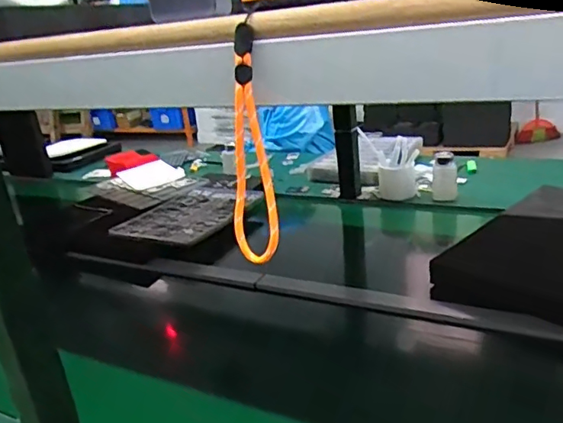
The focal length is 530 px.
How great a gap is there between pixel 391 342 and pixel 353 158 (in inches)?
21.06

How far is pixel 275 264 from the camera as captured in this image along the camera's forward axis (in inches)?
54.99

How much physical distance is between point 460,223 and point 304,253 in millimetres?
402

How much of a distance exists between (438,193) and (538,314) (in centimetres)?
43.5

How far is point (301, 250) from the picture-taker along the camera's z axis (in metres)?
1.411

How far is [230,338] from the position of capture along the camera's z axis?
1.469m

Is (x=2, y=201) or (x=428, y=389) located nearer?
(x=2, y=201)

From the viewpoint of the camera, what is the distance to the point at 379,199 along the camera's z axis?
4.400ft

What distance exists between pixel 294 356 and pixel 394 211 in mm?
491

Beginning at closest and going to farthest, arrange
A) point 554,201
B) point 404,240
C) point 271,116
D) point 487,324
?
point 487,324 → point 554,201 → point 404,240 → point 271,116

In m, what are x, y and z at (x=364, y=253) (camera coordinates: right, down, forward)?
(0.220, 0.111, 1.421)

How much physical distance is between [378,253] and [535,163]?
51.2 cm

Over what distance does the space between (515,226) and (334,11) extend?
0.710 m

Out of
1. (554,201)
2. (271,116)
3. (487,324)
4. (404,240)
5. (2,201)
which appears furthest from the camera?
(271,116)

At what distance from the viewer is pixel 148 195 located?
1.477m

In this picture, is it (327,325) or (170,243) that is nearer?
(170,243)

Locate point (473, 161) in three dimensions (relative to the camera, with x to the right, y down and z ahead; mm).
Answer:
(535, -139, 1489)

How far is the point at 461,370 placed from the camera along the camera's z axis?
1447mm

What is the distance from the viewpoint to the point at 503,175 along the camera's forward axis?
1.465 m

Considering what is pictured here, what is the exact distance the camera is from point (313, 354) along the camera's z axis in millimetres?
1482

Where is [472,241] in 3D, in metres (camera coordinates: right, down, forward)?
(0.326, 0.051, 0.910)

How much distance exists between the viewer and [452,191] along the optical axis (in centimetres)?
125.6

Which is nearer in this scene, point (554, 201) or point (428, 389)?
point (554, 201)
